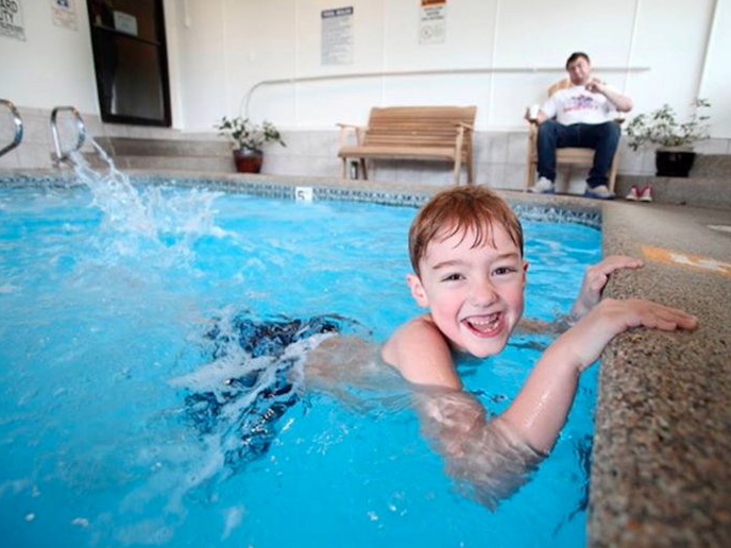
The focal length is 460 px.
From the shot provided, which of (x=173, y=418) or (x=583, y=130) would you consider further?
(x=583, y=130)

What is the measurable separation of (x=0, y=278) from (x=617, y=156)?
18.4ft

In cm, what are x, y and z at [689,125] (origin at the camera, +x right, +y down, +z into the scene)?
(370, -169, 524)

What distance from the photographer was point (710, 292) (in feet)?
3.53

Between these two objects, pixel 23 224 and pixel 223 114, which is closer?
pixel 23 224

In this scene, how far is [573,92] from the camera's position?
518 centimetres

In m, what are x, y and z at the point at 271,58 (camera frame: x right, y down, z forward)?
(-1.62, -3.71, 7.94)

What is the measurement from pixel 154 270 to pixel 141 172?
13.7 ft

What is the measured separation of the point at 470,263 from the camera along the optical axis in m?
1.05

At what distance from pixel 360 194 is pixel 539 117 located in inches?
88.1

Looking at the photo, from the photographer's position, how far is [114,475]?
1013 millimetres

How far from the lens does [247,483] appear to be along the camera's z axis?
1018 mm

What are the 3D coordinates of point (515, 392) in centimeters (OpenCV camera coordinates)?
(47, 37, 145)

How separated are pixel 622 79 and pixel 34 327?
6379mm

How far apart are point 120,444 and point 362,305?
1.36 m

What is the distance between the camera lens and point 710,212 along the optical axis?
156 inches

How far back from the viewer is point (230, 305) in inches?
87.1

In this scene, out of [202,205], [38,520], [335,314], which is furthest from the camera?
[202,205]

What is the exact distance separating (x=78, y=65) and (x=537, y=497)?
29.1 feet

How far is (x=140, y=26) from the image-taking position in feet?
26.9

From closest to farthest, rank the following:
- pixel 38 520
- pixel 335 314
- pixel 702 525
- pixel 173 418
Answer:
pixel 702 525 → pixel 38 520 → pixel 173 418 → pixel 335 314

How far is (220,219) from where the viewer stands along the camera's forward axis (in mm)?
4418

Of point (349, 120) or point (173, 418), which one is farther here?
point (349, 120)
